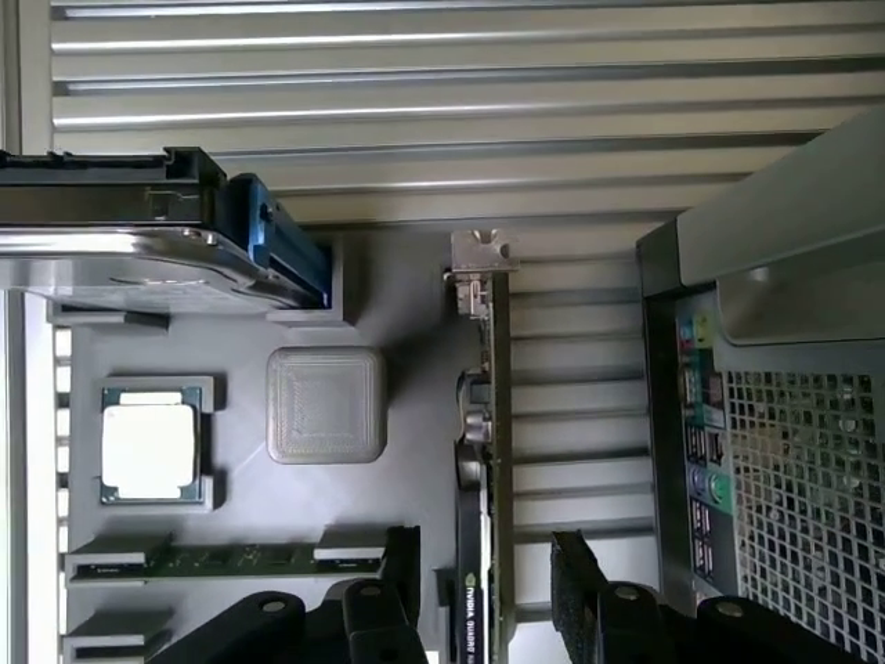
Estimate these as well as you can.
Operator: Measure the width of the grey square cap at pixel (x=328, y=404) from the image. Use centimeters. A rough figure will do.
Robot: Looks like 3 cm.
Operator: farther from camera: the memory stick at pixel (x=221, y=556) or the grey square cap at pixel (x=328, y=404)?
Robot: The memory stick, by depth.
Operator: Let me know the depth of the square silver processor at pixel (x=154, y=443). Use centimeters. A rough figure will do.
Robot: Maybe 25 cm.
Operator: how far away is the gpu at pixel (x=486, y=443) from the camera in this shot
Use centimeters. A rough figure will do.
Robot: Around 20 cm.
